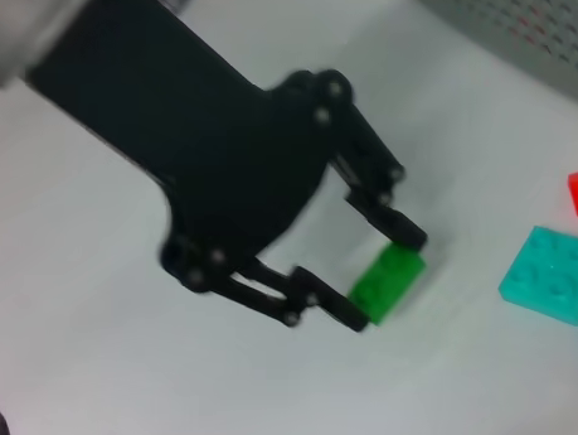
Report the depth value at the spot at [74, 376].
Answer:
40.5 cm
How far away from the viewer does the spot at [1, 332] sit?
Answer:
45.9 cm
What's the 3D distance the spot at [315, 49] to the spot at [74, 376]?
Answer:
22.7 cm
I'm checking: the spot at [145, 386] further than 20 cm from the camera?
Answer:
yep
